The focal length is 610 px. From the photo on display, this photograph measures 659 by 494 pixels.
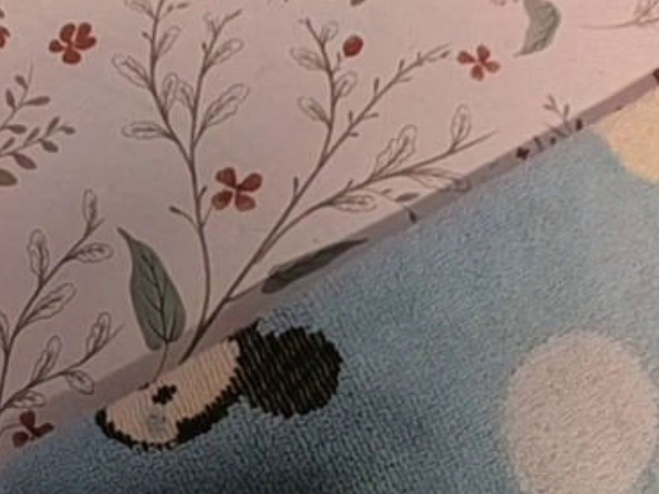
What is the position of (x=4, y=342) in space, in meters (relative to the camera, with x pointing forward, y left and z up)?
(0.150, 0.090, -0.026)

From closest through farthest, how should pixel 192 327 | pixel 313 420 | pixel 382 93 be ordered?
pixel 313 420 → pixel 192 327 → pixel 382 93

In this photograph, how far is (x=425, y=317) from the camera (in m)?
0.143

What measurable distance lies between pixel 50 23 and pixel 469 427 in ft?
0.589

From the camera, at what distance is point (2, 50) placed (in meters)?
0.179

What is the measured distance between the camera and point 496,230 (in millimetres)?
150

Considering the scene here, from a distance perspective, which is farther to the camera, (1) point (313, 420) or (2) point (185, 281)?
(2) point (185, 281)

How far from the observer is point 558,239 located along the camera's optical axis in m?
0.151

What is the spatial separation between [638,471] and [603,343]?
3.4 centimetres

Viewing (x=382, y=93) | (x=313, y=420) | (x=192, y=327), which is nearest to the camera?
(x=313, y=420)

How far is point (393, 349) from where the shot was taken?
139 mm

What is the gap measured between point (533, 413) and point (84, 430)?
0.107m

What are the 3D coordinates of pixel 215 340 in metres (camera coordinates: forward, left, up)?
(0.152, 0.029, -0.024)

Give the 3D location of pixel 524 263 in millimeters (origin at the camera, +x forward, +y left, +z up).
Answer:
(149, -50, -4)

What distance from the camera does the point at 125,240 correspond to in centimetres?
15.9

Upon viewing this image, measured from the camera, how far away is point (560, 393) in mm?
140

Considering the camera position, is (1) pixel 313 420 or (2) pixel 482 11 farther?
(2) pixel 482 11

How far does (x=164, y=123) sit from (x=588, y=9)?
0.475 feet

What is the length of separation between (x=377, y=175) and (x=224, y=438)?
0.265ft

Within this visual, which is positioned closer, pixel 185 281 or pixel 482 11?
pixel 185 281

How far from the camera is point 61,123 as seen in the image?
0.559 ft

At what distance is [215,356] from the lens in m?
0.135

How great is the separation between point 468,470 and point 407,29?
12.7 centimetres
